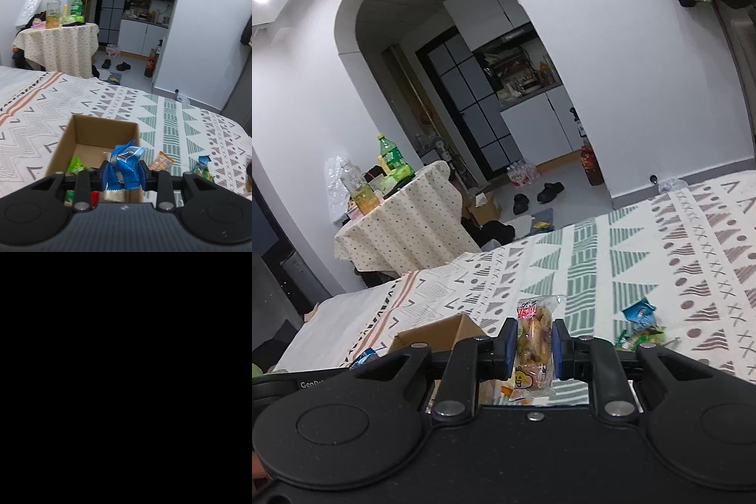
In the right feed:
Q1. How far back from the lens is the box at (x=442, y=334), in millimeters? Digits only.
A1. 422

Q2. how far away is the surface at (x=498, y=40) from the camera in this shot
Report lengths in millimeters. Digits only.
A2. 2260

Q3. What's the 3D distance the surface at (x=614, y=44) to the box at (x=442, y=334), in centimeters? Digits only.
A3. 141.4

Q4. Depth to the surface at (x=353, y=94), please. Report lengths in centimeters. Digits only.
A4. 151.0

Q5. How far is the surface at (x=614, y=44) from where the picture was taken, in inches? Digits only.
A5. 40.9

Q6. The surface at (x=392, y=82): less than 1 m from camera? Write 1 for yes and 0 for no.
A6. 0

